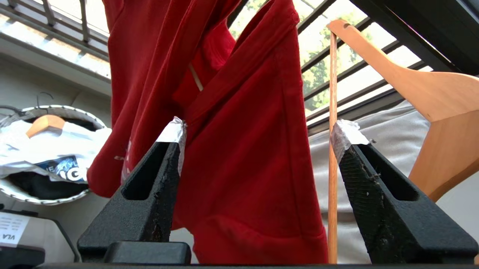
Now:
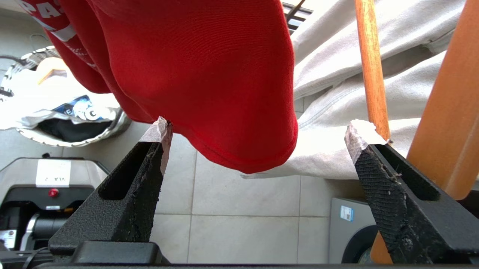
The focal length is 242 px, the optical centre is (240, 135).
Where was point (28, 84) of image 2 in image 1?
[18, 136]
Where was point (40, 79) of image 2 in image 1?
[33, 133]
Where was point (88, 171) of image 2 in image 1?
[45, 231]
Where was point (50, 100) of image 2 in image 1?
[35, 154]
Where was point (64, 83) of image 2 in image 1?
[54, 140]
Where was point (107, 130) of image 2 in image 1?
[84, 192]
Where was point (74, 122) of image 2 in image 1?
[51, 179]
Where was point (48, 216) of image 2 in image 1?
out of view
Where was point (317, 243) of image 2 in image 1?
out of view
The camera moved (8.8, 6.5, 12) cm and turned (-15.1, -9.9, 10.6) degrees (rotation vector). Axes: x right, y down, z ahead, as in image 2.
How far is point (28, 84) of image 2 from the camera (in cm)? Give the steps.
Same point in image 1: (18, 136)
Lens distortion: small
Without the rotation = (18, 136) rotated by (15.1, 9.9, -10.6) degrees = (81, 108)
Parallax in x = 81 − 28 = 53 px
Pixels from centre = 81 − 240 = -159 px
Depth = (focal length × move right − pixels from centre × move ahead) / parallax = (242 × 8.8 − (-159) × 12) / 53 = (2129.6 − (-1908)) / 53 = 4037.6 / 53 = 76.2 cm
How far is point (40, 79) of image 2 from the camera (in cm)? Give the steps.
Same point in image 1: (33, 133)
Lens distortion: small
Without the rotation = (33, 133) rotated by (15.1, 9.9, -10.6) degrees = (91, 103)
Parallax in x = 91 − 40 = 51 px
Pixels from centre = 91 − 240 = -149 px
Depth = (focal length × move right − pixels from centre × move ahead) / parallax = (242 × 8.8 − (-149) × 12) / 51 = (2129.6 − (-1788)) / 51 = 3917.6 / 51 = 76.8 cm
